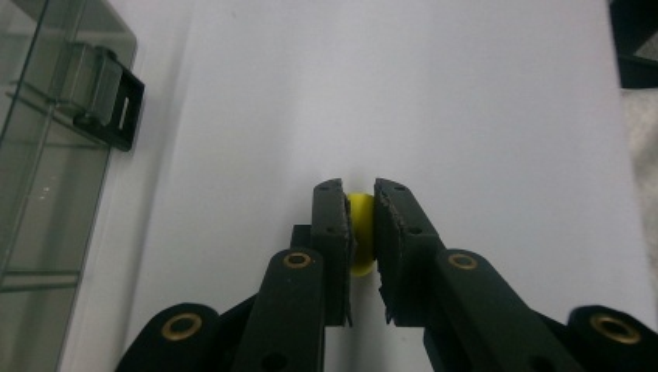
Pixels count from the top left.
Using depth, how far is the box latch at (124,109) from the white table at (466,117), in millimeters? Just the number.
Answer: 126
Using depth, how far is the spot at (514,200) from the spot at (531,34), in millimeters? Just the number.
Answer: 73
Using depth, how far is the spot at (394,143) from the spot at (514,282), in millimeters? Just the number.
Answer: 66
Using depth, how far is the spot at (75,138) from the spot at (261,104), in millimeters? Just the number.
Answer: 62
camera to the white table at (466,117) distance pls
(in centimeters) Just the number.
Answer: 13.2
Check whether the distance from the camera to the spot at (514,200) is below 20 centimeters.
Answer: yes
